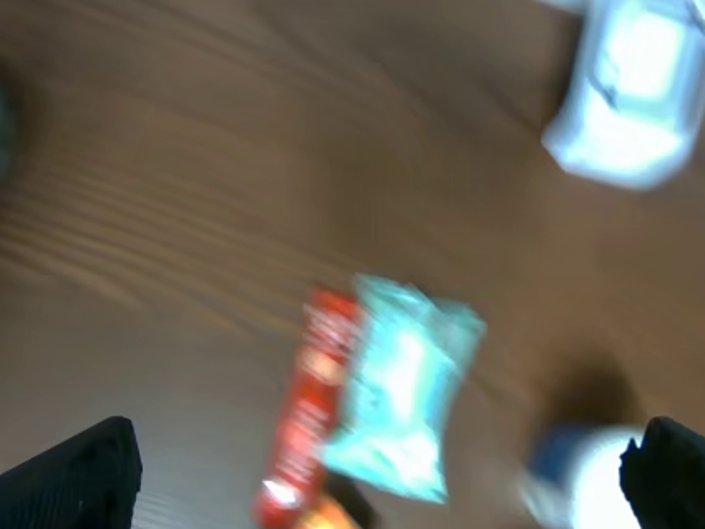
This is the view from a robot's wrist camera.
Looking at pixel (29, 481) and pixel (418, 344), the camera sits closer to pixel (29, 481).
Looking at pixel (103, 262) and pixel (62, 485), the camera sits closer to pixel (62, 485).
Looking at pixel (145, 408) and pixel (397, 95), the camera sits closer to pixel (145, 408).
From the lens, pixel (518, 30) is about 45.3 centimetres away.
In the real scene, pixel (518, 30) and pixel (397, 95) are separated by 12.9 centimetres, point to point.
